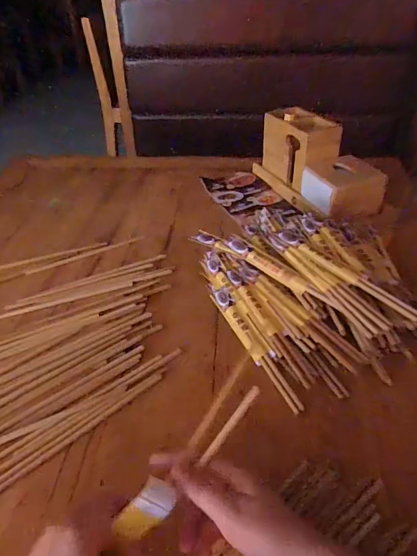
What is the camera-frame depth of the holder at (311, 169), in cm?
89.9
